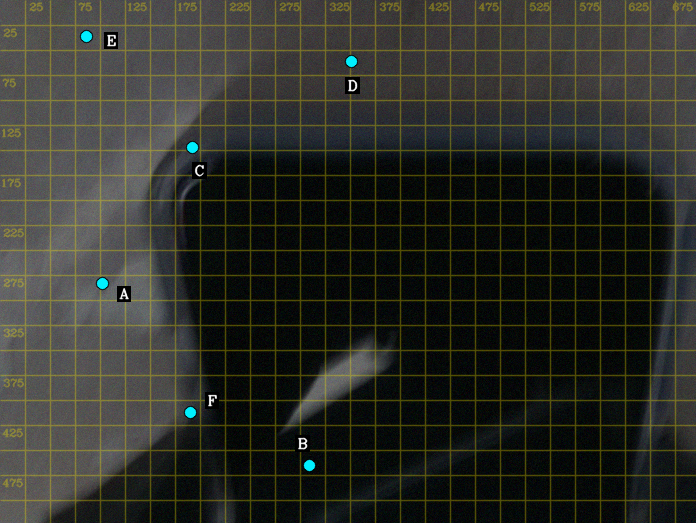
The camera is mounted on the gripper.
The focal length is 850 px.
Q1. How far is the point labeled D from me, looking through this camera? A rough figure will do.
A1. It's 12 cm away.

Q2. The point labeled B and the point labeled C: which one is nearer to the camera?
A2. That would be the point labeled C.

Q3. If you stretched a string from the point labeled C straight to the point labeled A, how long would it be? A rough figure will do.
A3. Around 3 cm, point to point.

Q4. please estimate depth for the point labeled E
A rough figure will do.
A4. About 12 cm.

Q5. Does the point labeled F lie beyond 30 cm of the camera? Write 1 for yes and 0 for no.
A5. 0

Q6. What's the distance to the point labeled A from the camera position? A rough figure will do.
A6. It's 14 cm away.

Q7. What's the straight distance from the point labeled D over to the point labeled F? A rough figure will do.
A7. The distance is about 7 cm.

